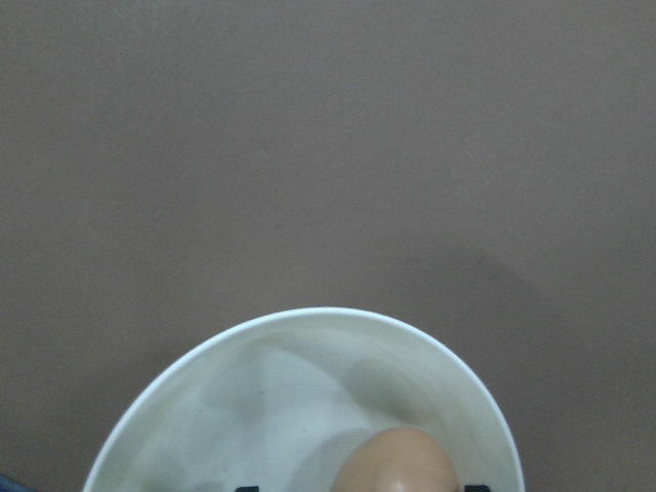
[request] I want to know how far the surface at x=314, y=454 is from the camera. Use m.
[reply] around 0.17 meters
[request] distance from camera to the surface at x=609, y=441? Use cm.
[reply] around 19 centimeters
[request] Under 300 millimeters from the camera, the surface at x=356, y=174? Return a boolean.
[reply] true
